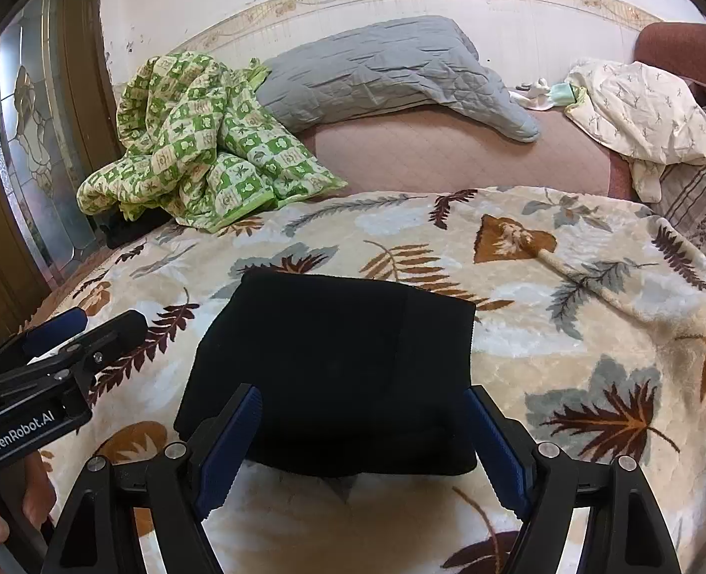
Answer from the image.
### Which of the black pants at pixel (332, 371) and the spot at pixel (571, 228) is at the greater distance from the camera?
The spot at pixel (571, 228).

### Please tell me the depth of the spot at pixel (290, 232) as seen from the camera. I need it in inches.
18.5 in.

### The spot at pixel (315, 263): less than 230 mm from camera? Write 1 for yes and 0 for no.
0

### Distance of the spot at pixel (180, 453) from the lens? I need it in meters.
0.067 m.

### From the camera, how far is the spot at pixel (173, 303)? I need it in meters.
0.352 m.

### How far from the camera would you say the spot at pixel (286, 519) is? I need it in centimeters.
14.5 cm.

